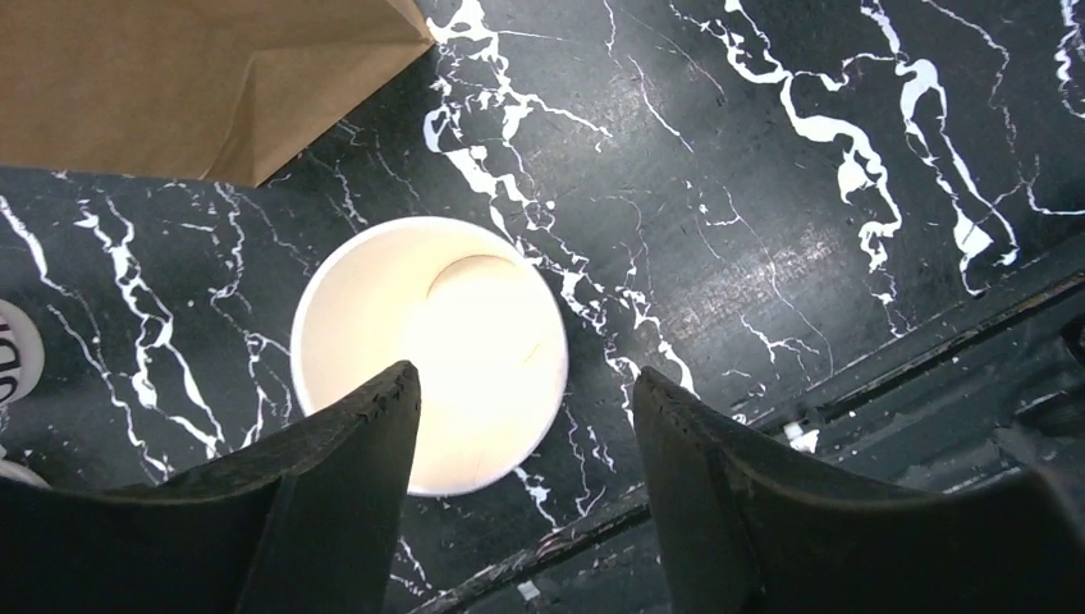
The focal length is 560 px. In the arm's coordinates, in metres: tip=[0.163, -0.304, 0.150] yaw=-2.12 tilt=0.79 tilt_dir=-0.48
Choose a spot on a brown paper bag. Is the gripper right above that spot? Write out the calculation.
Brown paper bag: at (164, 88)
Going straight down, the gripper lands at: (543, 328)
Gap right in the picture ≈ -0.121 m
Gap up in the picture ≈ 0.088 m
Picture right, in the arm's axes = (cos(yaw), sin(yaw)) = (cos(-2.12), sin(-2.12)) = (-0.522, -0.853)
Picture up, in the arm's axes = (-sin(yaw), cos(yaw)) = (0.853, -0.522)
Move = gap right · picture right + gap up · picture up = -0.121 · (-0.522, -0.853) + 0.088 · (0.853, -0.522) = (0.138, 0.057) m
New position = tip + move = (0.163, -0.304) + (0.138, 0.057) = (0.301, -0.247) m
Distance to move = √(0.138² + 0.057²) = 0.149 m
Lined up (within 0.02 m)? 0.149 ≥ 0.02, so no
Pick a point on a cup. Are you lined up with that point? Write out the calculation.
Cup: at (427, 294)
Going straight down, the gripper lands at: (543, 328)
Gap right in the picture ≈ -0.056 m
Gap up in the picture ≈ 0.015 m
Picture right, in the arm's axes = (cos(yaw), sin(yaw)) = (cos(-2.12), sin(-2.12)) = (-0.522, -0.853)
Picture up, in the arm's axes = (-sin(yaw), cos(yaw)) = (0.853, -0.522)
Move = gap right · picture right + gap up · picture up = -0.056 · (-0.522, -0.853) + 0.015 · (0.853, -0.522) = (0.042, 0.040) m
New position = tip + move = (0.163, -0.304) + (0.042, 0.040) = (0.205, -0.264) m
Distance to move = √(0.042² + 0.040²) = 0.058 m
Lined up (within 0.02 m)? 0.058 ≥ 0.02, so no
